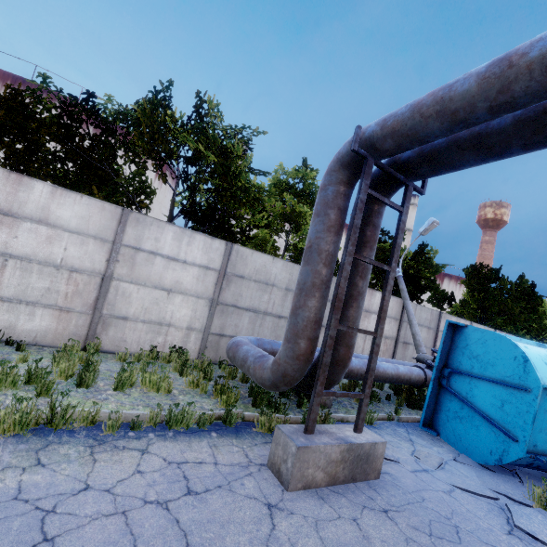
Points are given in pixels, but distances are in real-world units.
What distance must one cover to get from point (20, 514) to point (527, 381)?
766 centimetres

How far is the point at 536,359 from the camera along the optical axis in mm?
5759

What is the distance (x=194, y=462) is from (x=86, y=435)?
149 cm

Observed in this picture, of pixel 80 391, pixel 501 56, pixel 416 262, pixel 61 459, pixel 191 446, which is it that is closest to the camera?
pixel 501 56

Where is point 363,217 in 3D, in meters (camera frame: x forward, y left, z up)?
(5.34, -1.63, 1.00)

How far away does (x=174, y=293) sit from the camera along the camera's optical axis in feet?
27.8

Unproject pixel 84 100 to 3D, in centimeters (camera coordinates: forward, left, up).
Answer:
(871, 539, 494)

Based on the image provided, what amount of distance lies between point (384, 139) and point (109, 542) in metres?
5.39

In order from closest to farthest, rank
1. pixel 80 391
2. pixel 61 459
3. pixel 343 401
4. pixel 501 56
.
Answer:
pixel 501 56
pixel 61 459
pixel 80 391
pixel 343 401

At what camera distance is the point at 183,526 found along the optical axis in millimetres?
2873

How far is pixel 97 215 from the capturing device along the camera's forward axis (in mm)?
7531

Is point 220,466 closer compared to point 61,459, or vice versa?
point 61,459

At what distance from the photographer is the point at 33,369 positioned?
205 inches

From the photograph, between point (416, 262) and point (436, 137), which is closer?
point (436, 137)

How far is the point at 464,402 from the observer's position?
6565mm

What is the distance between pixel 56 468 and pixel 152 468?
100cm

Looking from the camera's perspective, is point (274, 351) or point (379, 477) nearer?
point (379, 477)

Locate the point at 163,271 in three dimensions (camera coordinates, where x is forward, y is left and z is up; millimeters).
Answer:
(8326, 3036, 42)

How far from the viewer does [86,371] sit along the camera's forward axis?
567 cm

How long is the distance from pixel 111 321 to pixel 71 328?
0.87 meters

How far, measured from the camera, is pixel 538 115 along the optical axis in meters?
3.29

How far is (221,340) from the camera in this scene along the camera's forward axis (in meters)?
9.18

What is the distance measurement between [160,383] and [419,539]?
4766 mm
